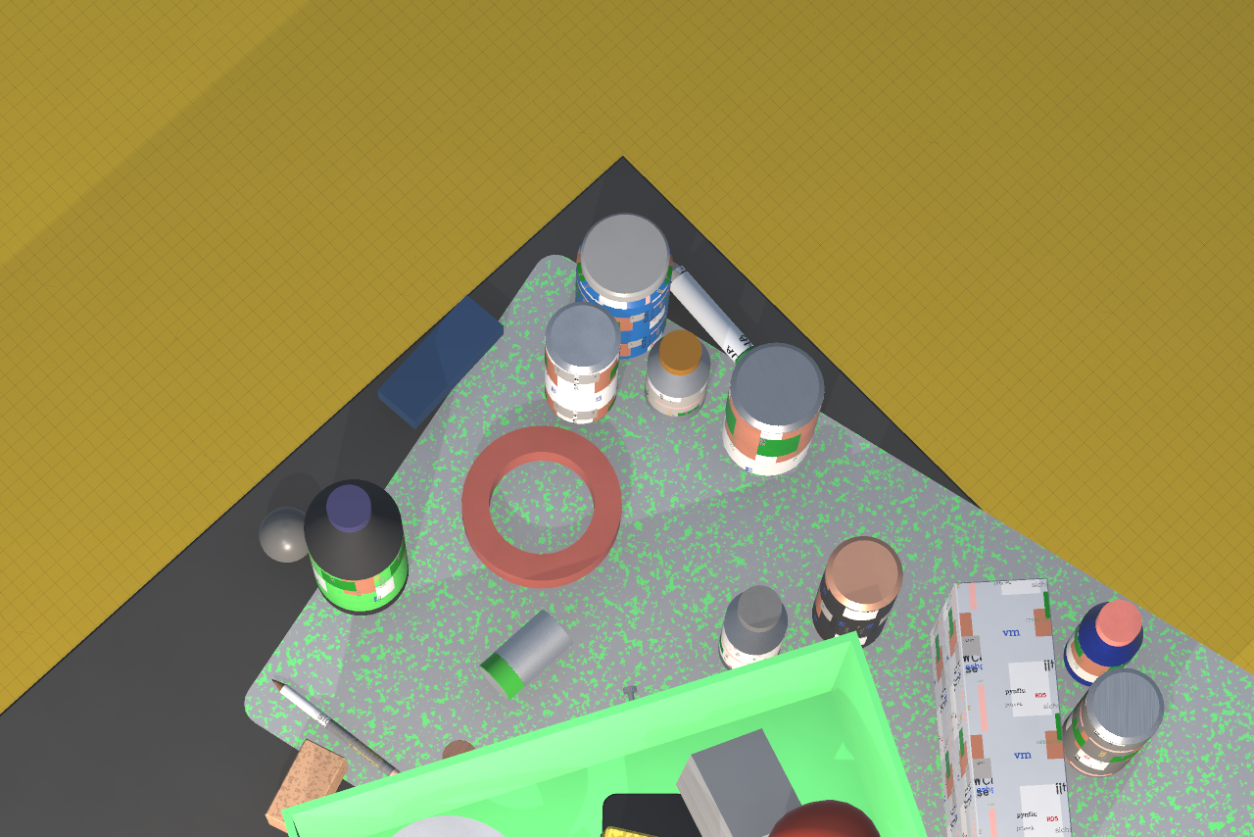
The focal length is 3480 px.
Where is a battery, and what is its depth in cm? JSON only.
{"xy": [525, 655], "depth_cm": 245.9}
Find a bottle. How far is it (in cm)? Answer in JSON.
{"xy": [677, 376], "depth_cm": 246.0}
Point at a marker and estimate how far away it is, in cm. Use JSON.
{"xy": [708, 314], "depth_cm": 254.7}
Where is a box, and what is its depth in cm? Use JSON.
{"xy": [307, 780], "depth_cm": 242.2}
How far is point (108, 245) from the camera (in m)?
3.394
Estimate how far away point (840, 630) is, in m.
2.443
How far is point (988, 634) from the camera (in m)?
2.340
